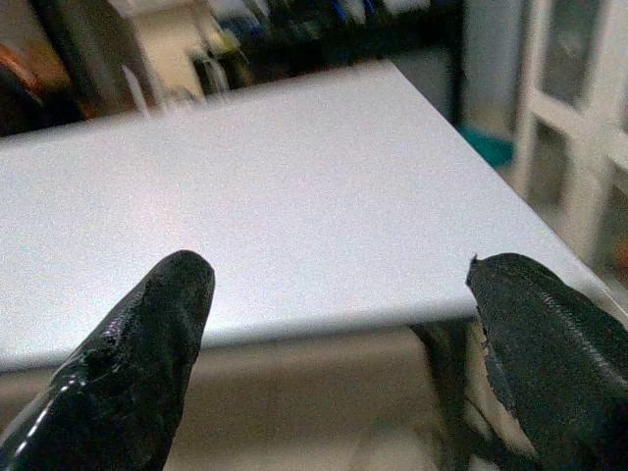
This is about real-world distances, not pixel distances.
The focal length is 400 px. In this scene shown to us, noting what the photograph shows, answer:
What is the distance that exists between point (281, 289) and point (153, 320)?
0.230 meters

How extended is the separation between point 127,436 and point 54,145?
3.219ft

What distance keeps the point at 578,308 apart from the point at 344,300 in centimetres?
21.4

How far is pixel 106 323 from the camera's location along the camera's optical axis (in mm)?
67

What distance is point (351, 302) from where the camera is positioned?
276 mm

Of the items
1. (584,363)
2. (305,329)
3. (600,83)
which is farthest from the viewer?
(600,83)

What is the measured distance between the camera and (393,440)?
0.829m

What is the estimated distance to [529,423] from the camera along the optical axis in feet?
0.249

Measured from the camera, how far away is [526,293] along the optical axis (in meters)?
0.077

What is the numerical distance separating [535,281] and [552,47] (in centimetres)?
118.0

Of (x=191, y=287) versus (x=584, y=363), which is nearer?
(x=584, y=363)

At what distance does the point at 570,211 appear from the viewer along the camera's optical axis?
1.006 m

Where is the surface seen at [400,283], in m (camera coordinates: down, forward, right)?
(0.037, 0.282, 0.061)

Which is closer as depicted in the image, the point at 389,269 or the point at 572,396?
the point at 572,396

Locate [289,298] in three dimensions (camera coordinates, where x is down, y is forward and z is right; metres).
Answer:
(0.049, 0.291, -0.018)

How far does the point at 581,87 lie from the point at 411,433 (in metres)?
0.875

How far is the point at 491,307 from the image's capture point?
0.291ft

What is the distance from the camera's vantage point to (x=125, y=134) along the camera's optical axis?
836mm

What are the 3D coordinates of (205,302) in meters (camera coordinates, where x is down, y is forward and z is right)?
(0.017, 0.097, -0.026)

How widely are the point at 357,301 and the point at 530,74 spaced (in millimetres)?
1084

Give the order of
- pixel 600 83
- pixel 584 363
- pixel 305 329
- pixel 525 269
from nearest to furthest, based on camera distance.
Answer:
pixel 584 363
pixel 525 269
pixel 305 329
pixel 600 83

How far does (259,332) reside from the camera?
0.885 feet

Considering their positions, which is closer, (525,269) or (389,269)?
(525,269)
